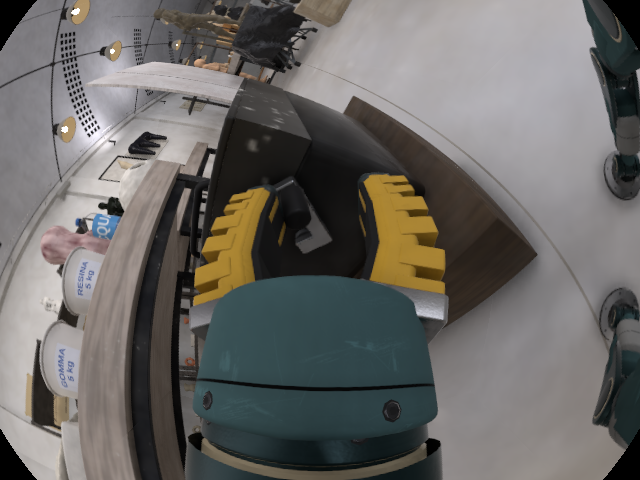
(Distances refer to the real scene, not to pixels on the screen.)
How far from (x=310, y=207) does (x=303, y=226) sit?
0.098ft

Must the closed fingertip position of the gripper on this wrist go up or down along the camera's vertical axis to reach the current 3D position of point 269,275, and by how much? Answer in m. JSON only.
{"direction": "down", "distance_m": 0.029}

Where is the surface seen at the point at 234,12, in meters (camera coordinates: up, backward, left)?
(3.942, -2.219, 1.481)

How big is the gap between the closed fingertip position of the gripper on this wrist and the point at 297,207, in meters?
0.013

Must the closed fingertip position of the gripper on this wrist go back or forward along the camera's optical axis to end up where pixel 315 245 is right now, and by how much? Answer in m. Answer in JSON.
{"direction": "forward", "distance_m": 0.068}

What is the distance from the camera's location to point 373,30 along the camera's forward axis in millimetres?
883

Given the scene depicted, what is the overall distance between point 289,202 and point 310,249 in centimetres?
7.1

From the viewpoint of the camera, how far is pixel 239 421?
0.027m

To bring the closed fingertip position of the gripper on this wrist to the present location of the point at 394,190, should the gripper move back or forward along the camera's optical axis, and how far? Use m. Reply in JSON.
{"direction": "back", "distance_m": 0.023}

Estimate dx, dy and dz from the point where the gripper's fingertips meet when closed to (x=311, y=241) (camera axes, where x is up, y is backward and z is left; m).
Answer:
(-0.015, -0.063, 0.007)

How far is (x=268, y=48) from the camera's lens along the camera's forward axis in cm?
181.8

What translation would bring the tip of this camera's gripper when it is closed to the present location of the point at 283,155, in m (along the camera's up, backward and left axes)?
(0.039, -0.014, 0.023)

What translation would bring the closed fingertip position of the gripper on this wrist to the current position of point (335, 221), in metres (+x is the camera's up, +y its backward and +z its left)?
(0.002, -0.071, -0.013)

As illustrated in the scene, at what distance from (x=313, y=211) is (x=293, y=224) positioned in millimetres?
36

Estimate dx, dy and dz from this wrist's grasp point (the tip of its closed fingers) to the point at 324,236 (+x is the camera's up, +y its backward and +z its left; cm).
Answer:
(-1.1, -6.2, -0.4)

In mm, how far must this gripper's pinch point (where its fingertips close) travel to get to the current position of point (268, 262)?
40

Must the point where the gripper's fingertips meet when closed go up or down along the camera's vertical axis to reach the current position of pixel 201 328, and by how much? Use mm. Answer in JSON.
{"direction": "down", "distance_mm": 41}

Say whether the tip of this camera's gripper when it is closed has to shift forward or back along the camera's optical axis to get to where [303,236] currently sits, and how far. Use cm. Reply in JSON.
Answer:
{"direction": "forward", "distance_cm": 6.3}

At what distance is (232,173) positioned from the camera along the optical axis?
5.17 inches

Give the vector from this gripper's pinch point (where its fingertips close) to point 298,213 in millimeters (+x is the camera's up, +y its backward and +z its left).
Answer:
(0, -2, 11)
